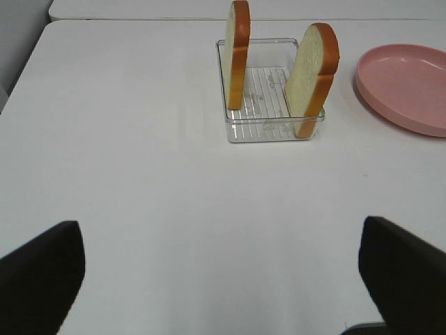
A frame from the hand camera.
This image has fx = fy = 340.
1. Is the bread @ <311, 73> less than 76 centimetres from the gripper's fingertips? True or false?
True.
